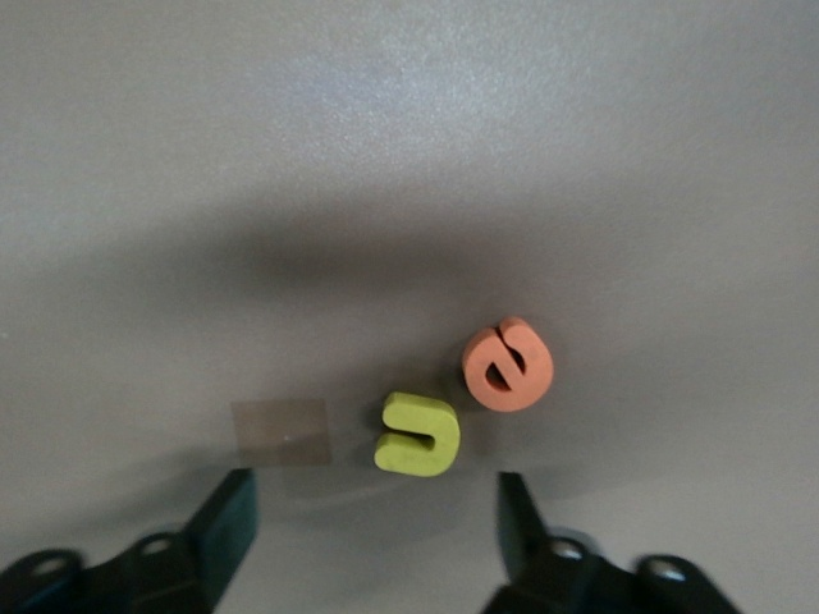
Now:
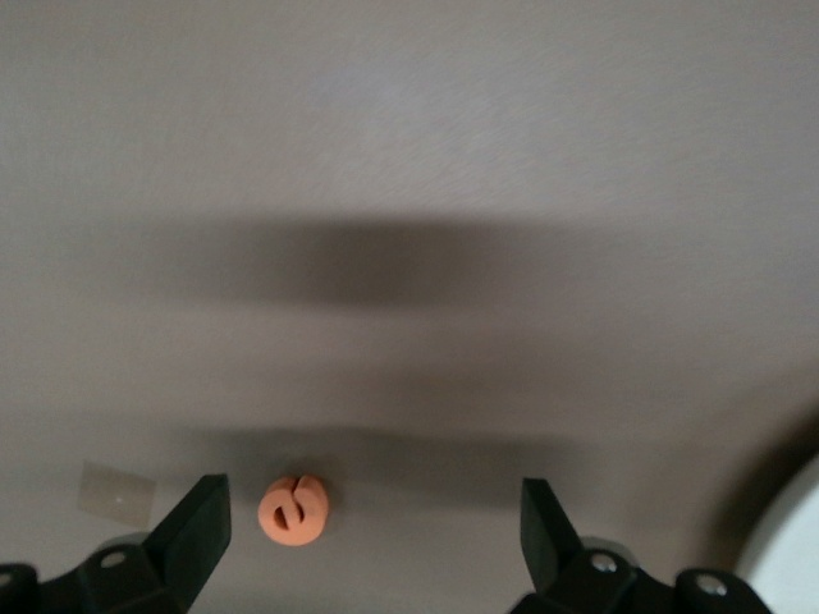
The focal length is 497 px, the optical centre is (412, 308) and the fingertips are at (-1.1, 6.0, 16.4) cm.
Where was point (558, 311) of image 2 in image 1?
out of view
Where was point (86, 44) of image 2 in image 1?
out of view
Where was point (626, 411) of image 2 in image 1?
out of view
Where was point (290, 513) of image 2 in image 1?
[506, 366]
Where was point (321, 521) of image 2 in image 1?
[548, 365]
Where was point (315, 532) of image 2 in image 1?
[544, 383]
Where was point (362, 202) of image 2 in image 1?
out of view
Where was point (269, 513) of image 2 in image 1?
[480, 375]
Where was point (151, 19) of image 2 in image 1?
out of view
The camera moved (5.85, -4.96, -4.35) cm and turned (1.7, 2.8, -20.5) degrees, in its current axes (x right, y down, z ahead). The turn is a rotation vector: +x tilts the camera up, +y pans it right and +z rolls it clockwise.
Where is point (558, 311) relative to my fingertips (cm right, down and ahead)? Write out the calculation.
In image 1: out of view, so can't triangulate
Depth by eye ≈ 17.3 cm
Right of the camera = (x - centre x) · depth / focal length = (558 - 412) · 17.3 / 497 = 5.1 cm
Down from the camera = (y - centre y) · depth / focal length = (311 - 308) · 17.3 / 497 = 0.1 cm
From the fingertips = (right, down, depth) - fingertips = (5.1, 0.1, 17.3) - (-1.1, 6.0, 16.4) = (6.2, -5.9, 0.9) cm
Between the fingers? no
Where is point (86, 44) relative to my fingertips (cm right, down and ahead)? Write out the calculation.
In image 1: out of view, so can't triangulate
Depth by eye ≈ 16.2 cm
Right of the camera ≈ -10.8 cm
Down from the camera ≈ -8.8 cm
From the fingertips = (right, down, depth) - fingertips = (-10.8, -8.8, 16.2) - (-1.1, 6.0, 16.4) = (-9.7, -14.8, -0.2) cm
Between the fingers? no
